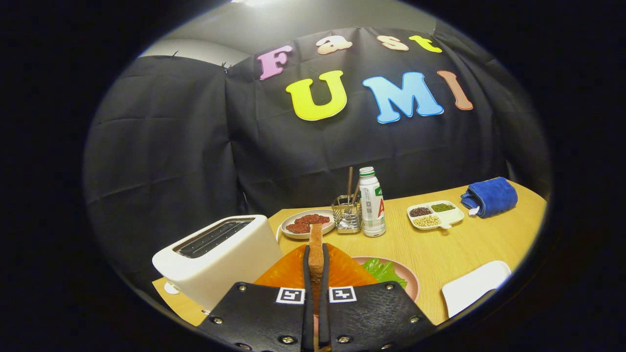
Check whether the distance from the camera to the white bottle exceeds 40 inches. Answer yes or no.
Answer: no
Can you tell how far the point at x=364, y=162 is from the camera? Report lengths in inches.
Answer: 27.0
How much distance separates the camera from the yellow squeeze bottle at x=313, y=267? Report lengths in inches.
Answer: not in the image
